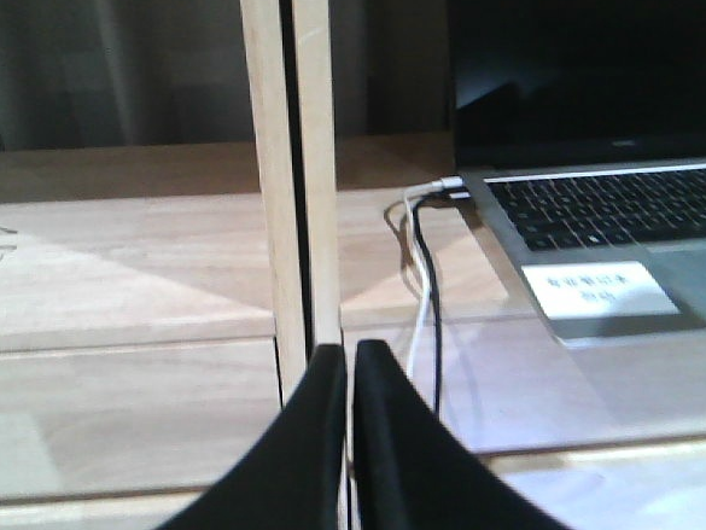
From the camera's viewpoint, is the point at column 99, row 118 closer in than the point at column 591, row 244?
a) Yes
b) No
b)
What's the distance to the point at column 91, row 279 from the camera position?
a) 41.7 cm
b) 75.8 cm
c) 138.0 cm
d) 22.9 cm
a)
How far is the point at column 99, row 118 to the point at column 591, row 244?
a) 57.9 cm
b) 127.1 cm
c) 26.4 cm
a)
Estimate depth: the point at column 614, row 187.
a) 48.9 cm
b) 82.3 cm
a)
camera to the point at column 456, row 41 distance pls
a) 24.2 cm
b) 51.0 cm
b)
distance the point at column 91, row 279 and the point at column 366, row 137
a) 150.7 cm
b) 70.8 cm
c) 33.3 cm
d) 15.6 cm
c)
